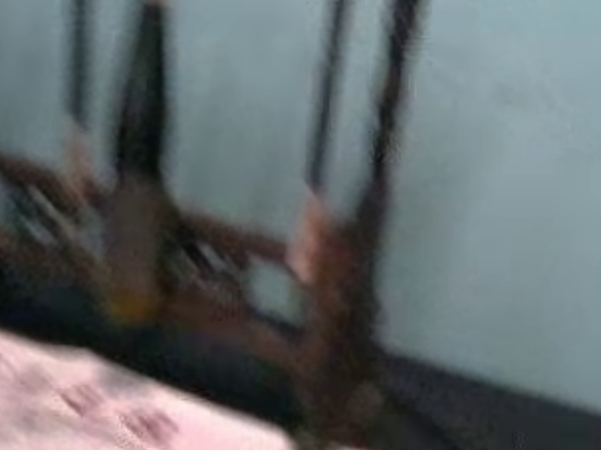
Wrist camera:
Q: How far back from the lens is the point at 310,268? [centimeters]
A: 32.2 cm
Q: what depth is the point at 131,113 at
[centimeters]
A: 32.7 cm
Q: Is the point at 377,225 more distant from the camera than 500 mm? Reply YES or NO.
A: NO
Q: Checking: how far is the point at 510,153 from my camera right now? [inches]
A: 16.4 in
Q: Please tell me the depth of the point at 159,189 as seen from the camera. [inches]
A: 13.4 in
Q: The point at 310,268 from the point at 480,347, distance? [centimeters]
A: 17.2 cm
